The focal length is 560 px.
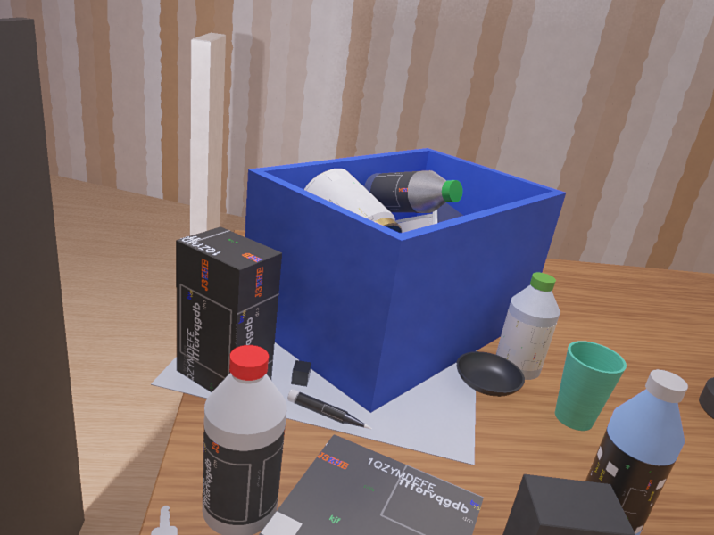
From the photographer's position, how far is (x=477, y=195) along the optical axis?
3.001 feet

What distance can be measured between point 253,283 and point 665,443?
0.411 m

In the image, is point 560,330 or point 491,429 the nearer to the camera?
point 491,429

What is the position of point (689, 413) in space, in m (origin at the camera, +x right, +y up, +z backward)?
(0.441, -0.194, -0.743)

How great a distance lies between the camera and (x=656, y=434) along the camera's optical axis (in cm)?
48.3

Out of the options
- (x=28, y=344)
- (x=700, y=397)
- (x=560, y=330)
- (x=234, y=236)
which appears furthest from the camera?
(x=28, y=344)

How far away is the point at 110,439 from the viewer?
1.676 metres

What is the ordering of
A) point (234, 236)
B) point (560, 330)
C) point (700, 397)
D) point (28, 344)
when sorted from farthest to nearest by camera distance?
point (28, 344), point (560, 330), point (700, 397), point (234, 236)

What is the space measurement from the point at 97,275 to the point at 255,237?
2103 mm

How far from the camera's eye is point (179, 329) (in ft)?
2.127

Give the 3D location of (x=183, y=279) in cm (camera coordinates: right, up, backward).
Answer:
(-19.1, -1.3, -61.7)

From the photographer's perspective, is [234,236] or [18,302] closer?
[234,236]

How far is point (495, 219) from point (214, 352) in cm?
37.2

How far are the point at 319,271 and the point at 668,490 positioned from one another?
452 millimetres

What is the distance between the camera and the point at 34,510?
1.100 metres

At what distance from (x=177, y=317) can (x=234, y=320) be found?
0.316 ft

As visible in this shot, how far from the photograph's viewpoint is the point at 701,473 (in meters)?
0.639

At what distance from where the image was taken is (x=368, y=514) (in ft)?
1.678

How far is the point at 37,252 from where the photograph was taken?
3.329ft

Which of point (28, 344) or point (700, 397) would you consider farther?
point (28, 344)

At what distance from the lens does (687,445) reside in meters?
0.681

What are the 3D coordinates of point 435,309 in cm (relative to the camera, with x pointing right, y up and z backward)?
(9.5, -5.1, -67.3)

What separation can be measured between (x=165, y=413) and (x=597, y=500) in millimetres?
1598
